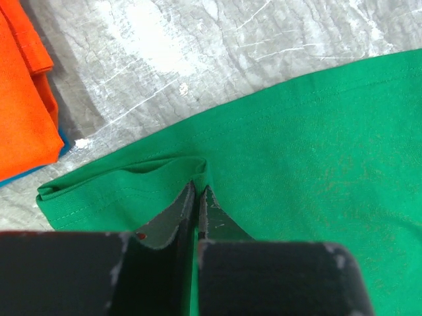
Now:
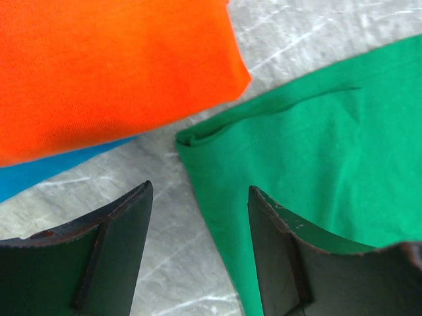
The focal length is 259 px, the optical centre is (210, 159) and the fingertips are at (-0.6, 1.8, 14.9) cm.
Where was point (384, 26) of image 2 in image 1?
[270, 65]
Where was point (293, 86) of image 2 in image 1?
[158, 136]
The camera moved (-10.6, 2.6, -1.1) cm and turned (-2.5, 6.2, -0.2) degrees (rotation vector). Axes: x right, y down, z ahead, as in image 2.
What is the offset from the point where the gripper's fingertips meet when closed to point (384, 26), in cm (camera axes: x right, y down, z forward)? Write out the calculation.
Match in image 1: (270, 65)
Lens distortion: small
With the camera's turn undone = (270, 65) rotated by (2.5, -6.2, 0.2) degrees = (242, 54)
Shift in x = 242 - 384 = -142 px
Pixels from centre = 242 - 210 = 32 px
Depth = (focal length * move right - pixels from centre * move ahead) / shift = (259 * (-10.6) - 32 * (-1.1)) / (-142) = (-2745.4 - (-35.2)) / (-142) = -2710.2 / (-142) = 19.1 cm
Right of the camera: about 13.1 cm
Down from the camera: about -10.0 cm
From the fingertips = (right, down, depth) - fingertips = (13.1, -10.0, 19.1) - (-0.6, 1.8, 14.9) = (13.7, -11.8, 4.2) cm
If I closed now, would that point be between the fingertips? no
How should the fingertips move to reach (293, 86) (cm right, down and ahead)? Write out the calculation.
Match in image 1: (158, 136)
Lens distortion: small
With the camera's turn undone = (158, 136) rotated by (2.5, -6.2, 0.2) degrees = (128, 123)
Shift in x = 128 - 293 = -165 px
Pixels from centre = 128 - 210 = -82 px
Depth = (focal length * move right - pixels from centre * move ahead) / shift = (259 * (-10.6) - (-82) * (-1.1)) / (-165) = (-2745.4 - 90.2) / (-165) = -2835.6 / (-165) = 17.2 cm
Right of the camera = (x - centre x) * depth / focal length = (293 - 210) * 17.2 / 259 = 5.5 cm
Down from the camera = (y - centre y) * depth / focal length = (86 - 159) * 17.2 / 259 = -4.8 cm
From the fingertips = (right, down, depth) - fingertips = (5.5, -4.8, 17.2) - (-0.6, 1.8, 14.9) = (6.1, -6.6, 2.3) cm
If I closed now, would that point be between the fingertips? no
